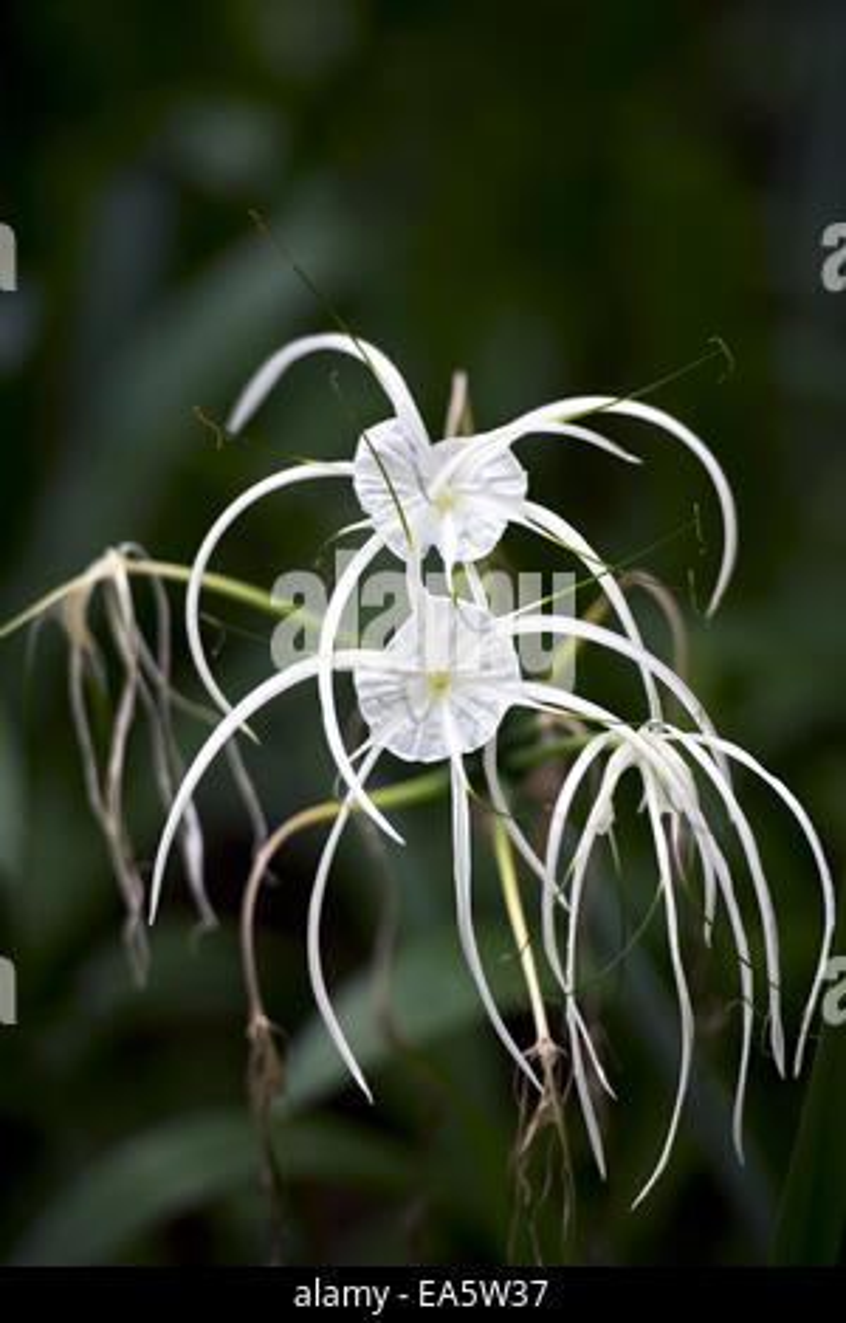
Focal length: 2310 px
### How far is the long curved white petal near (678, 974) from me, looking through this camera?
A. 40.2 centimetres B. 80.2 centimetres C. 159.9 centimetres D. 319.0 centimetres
B

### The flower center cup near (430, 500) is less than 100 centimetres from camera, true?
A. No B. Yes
B

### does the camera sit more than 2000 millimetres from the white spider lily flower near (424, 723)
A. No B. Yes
A

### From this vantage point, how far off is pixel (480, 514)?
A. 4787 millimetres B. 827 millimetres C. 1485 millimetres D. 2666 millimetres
B

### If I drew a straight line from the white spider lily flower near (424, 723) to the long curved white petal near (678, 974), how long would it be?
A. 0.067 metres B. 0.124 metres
B

